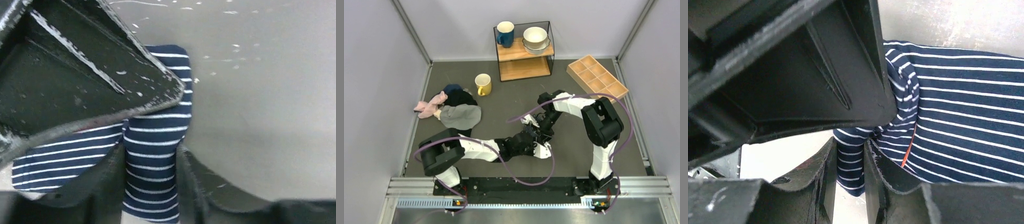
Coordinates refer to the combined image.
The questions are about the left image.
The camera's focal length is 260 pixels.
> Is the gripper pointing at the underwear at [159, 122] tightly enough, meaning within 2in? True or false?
true
